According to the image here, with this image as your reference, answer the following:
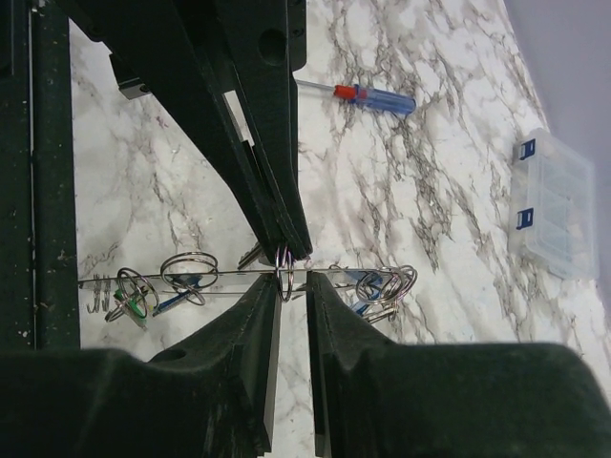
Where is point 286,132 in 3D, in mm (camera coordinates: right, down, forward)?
(-7, -32, 119)

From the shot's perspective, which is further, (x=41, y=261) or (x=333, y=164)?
(x=333, y=164)

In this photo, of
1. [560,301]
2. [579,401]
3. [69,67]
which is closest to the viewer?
[579,401]

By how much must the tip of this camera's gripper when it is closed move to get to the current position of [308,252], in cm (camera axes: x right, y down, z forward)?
(0.6, -1.1, 0.1)

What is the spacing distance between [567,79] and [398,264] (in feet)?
1.576

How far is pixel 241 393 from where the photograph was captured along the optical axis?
0.067 meters

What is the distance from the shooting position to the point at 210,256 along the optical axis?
35.4 centimetres

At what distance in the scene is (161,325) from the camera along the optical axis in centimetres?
32.2

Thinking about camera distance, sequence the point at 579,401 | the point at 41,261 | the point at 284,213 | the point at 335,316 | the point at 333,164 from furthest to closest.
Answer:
the point at 333,164 > the point at 41,261 > the point at 284,213 > the point at 335,316 > the point at 579,401

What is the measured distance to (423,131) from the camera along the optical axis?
51.5 cm

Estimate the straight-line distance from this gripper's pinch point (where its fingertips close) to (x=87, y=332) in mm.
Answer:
237

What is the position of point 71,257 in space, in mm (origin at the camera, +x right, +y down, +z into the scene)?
(-201, 21, 313)

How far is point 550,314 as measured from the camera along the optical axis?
1.722ft

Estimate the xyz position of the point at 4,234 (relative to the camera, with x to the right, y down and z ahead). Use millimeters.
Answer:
(-243, 2, 295)

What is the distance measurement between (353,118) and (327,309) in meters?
0.408

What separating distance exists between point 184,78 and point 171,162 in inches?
11.07

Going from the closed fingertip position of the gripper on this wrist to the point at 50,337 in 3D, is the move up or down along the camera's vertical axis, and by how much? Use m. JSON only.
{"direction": "down", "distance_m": 0.064}

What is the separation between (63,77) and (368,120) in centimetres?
33.5

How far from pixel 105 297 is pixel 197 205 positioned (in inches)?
4.47

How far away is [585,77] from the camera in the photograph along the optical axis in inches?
23.58

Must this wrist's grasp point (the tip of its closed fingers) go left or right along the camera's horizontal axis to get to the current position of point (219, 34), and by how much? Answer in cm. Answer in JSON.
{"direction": "left", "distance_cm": 1.8}

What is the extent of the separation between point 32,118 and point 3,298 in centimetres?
15.9

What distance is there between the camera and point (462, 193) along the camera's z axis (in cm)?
51.4

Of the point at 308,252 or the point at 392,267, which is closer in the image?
the point at 308,252

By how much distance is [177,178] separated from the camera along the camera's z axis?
0.361 metres

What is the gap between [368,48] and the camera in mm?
515

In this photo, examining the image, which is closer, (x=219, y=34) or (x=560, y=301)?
(x=219, y=34)
